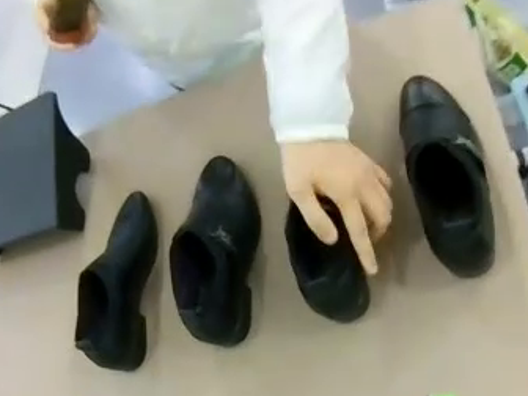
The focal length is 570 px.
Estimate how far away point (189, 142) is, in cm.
87.7
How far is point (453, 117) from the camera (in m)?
0.62
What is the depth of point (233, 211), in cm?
72.9
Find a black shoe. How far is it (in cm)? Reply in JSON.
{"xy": [214, 247], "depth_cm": 66.9}
